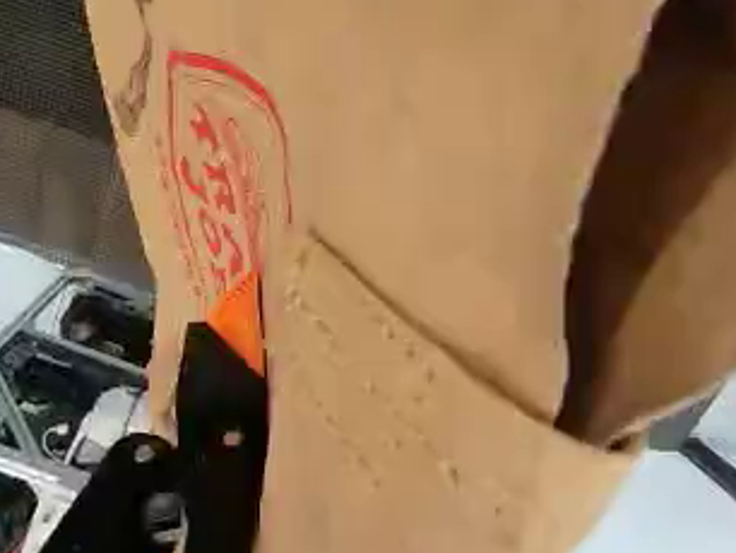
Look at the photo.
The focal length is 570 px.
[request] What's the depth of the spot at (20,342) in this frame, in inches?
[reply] About 31.5 inches
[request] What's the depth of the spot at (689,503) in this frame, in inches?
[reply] About 60.2 inches
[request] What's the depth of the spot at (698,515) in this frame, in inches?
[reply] About 60.8 inches
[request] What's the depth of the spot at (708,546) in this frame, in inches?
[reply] About 62.5 inches
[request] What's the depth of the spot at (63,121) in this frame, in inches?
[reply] About 16.7 inches
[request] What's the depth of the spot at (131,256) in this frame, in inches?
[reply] About 18.8 inches
